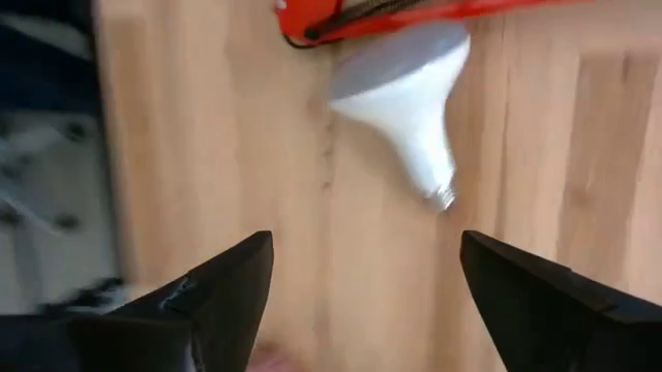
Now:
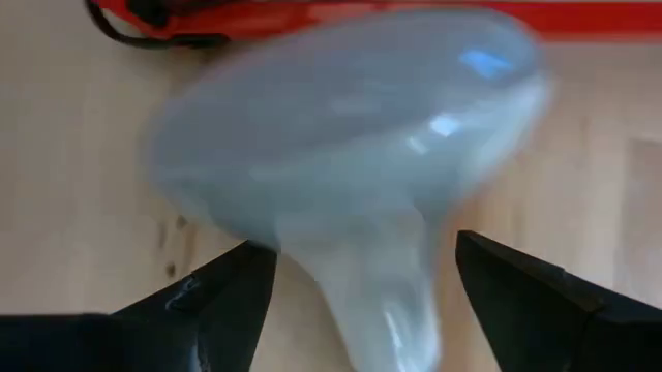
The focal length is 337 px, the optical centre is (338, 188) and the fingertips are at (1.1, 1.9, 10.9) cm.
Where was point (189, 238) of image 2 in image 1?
[332, 137]
